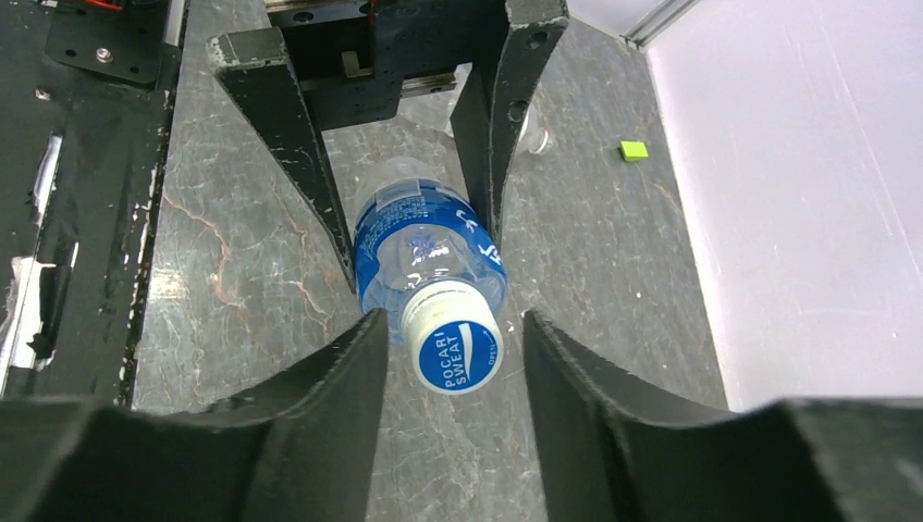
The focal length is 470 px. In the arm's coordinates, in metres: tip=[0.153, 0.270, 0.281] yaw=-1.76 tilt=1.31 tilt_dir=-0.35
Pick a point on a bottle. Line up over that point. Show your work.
Bottle: at (431, 274)
Spot straight below the gripper: (454, 315)
Gap right in the image ≈ -0.001 m
Gap up in the image ≈ 0.018 m
Image right, in the arm's axes = (cos(yaw), sin(yaw)) = (cos(-1.76), sin(-1.76)) = (-0.188, -0.982)
Image up, in the arm's axes = (-sin(yaw), cos(yaw)) = (0.982, -0.188)
Move = gap right × image right + gap up × image up = -0.001 × (-0.188, -0.982) + 0.018 × (0.982, -0.188) = (0.018, -0.002) m
Target = tip + move = (0.153, 0.270) + (0.018, -0.002) = (0.171, 0.268) m
Distance to move = √(0.018² + (-0.002)²) = 0.018 m
Lined up before moving (within 0.02 m)? 0.018 < 0.02, so yes
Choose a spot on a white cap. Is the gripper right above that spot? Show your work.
White cap: at (450, 332)
Spot straight below the gripper: (454, 315)
Gap right in the image ≈ -0.004 m
Gap up in the image ≈ -0.007 m
Image right, in the arm's axes = (cos(yaw), sin(yaw)) = (cos(-1.76), sin(-1.76)) = (-0.188, -0.982)
Image up, in the arm's axes = (-sin(yaw), cos(yaw)) = (0.982, -0.188)
Move = gap right × image right + gap up × image up = -0.004 × (-0.188, -0.982) + (-0.007) × (0.982, -0.188) = (-0.006, 0.005) m
Target = tip + move = (0.153, 0.270) + (-0.006, 0.005) = (0.147, 0.275) m
Distance to move = √((-0.006)² + 0.005²) = 0.008 m
Lined up (within 0.02 m)? 0.008 < 0.02, so yes
